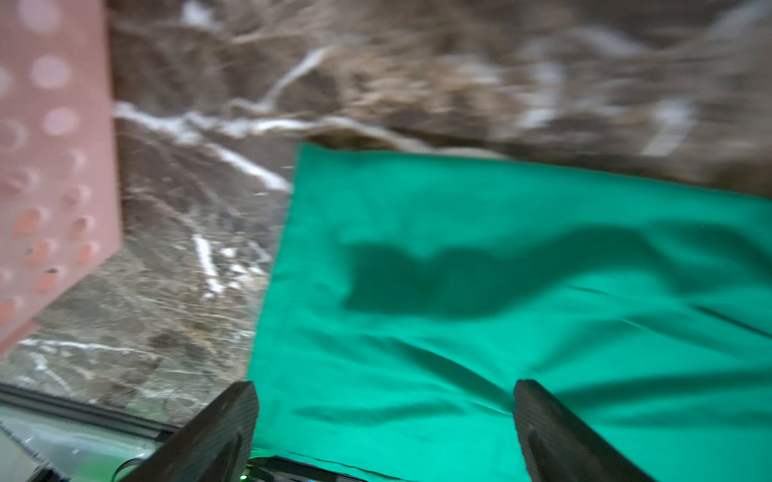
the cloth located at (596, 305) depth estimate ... 13 centimeters
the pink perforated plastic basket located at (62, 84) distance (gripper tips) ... 14 centimeters
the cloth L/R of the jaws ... right
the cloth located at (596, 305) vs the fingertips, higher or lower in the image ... higher
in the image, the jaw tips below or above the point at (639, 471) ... above
